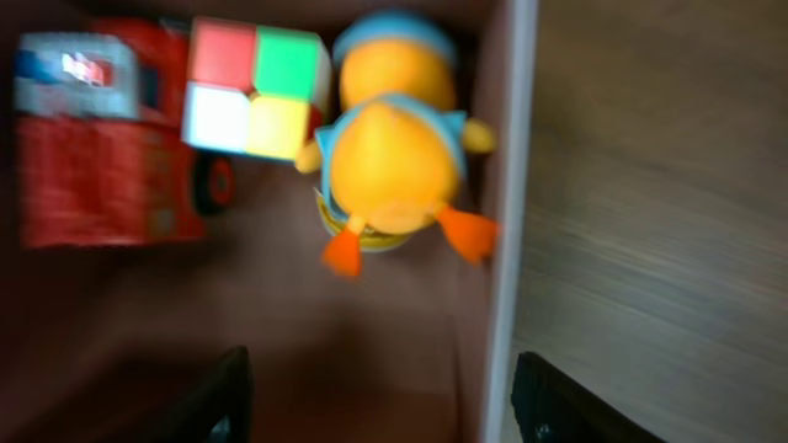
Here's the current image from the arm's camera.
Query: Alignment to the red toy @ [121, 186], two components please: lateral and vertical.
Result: Getting the TCP in line with the red toy @ [121, 186] takes 0.10 metres to the left and 0.02 metres up.
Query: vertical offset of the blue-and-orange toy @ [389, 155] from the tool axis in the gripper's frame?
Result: For the arm to point straight at the blue-and-orange toy @ [389, 155], its up/down shift in the tool frame is 0.04 metres up.
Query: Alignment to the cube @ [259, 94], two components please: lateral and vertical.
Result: Getting the TCP in line with the cube @ [259, 94] takes 0.05 metres to the left and 0.05 metres up.
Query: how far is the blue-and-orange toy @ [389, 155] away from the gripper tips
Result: Measured at the fingertips, my distance to the blue-and-orange toy @ [389, 155] is 0.06 metres.
